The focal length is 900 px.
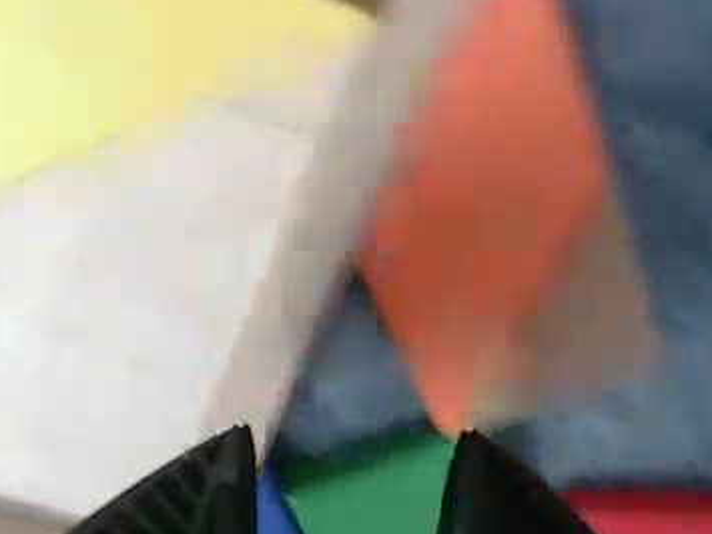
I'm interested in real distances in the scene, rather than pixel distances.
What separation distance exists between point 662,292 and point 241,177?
0.221 ft

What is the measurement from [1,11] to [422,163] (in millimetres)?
58

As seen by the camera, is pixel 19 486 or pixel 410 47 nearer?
pixel 410 47

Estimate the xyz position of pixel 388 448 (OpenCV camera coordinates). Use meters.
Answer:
(0.005, 0.030, 0.149)

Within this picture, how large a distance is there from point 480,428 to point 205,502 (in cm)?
5.2

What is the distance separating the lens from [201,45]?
118mm

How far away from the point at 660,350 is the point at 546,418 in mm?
21

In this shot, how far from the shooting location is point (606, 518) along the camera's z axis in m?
0.151

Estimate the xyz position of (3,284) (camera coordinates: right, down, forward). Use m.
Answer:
(-0.054, 0.003, 0.138)

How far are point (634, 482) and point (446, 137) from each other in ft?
0.239

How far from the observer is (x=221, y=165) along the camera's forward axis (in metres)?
0.130

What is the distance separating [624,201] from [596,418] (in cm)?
3.8

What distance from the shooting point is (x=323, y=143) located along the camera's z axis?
12.7 cm

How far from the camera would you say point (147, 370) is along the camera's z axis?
0.475 feet

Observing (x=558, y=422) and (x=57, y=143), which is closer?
(x=57, y=143)

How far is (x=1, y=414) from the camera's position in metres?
0.148

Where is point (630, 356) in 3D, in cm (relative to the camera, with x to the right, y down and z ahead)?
(4.3, 1.4, 14.1)

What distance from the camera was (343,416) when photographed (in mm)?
152

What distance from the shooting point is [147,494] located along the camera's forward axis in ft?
0.362

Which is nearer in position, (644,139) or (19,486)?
(644,139)

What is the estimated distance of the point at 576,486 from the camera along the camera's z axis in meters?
0.157
